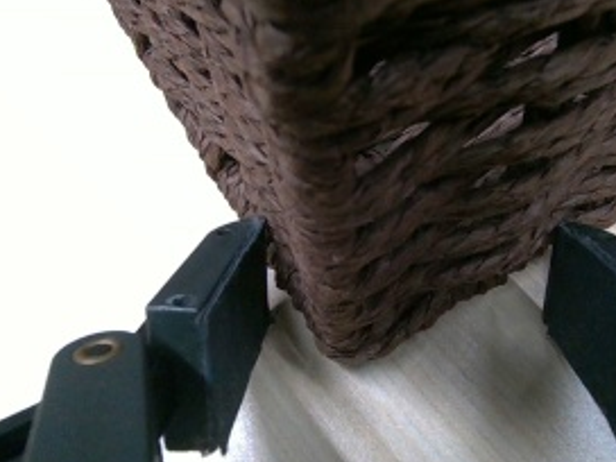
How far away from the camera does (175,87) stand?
0.10m

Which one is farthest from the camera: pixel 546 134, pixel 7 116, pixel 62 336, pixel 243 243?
pixel 7 116

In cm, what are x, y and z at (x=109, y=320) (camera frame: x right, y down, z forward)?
(-3.8, 1.7, 10.0)

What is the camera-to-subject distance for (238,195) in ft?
0.32

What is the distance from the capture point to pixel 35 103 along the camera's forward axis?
147 mm

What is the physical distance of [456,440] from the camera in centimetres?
9.2

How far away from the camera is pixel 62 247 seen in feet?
0.40

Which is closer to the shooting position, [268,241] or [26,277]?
[268,241]

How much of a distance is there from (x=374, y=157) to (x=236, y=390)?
0.04 m

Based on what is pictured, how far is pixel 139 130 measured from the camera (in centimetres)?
13.8

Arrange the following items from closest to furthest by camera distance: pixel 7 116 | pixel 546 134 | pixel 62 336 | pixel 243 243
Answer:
pixel 546 134 → pixel 243 243 → pixel 62 336 → pixel 7 116

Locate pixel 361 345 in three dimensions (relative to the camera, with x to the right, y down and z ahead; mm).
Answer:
(9, 18, 79)

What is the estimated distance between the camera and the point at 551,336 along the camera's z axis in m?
0.10

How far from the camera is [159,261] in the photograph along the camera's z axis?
0.370 ft

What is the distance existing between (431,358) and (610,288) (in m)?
0.04

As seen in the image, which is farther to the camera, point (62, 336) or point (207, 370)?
point (62, 336)

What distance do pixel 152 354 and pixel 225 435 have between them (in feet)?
0.05

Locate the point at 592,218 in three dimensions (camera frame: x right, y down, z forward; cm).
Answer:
(5.6, -0.2, 9.1)

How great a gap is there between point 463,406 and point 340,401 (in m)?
0.02

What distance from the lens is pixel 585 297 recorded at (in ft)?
0.25

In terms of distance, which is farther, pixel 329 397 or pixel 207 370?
pixel 329 397

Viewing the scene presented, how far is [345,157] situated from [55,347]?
82 millimetres
